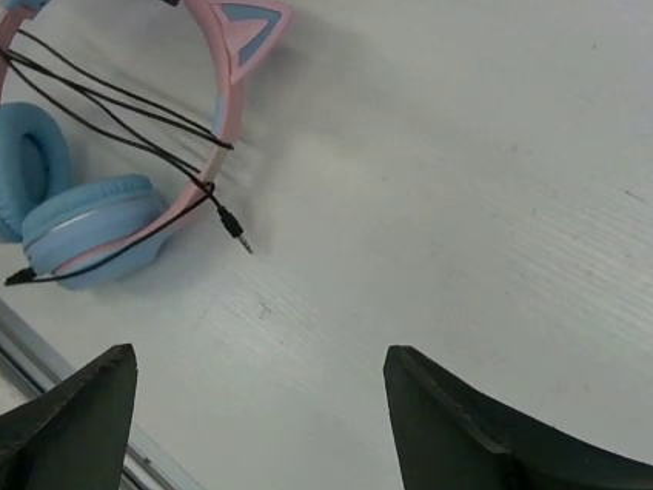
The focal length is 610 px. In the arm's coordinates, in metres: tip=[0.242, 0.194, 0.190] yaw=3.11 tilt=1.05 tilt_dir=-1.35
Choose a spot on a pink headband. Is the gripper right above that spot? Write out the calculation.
Pink headband: at (244, 26)
Spot straight below the gripper: (413, 354)
Offset right in the image ≈ -0.071 m
Offset up in the image ≈ 0.177 m
Image right, in the arm's axes = (cos(yaw), sin(yaw)) = (cos(3.11), sin(3.11)) = (-1.000, 0.032)
Image up, in the arm's axes = (-sin(yaw), cos(yaw)) = (-0.032, -1.000)
Move = offset right × image right + offset up × image up = -0.071 × (-1.000, 0.032) + 0.177 × (-0.032, -1.000) = (0.065, -0.179) m
New position = tip + move = (0.242, 0.194) + (0.065, -0.179) = (0.307, 0.015) m
Length of the move = √(0.065² + (-0.179)²) = 0.190 m
Lined up (within 0.02 m)? 0.190 ≥ 0.02, so no
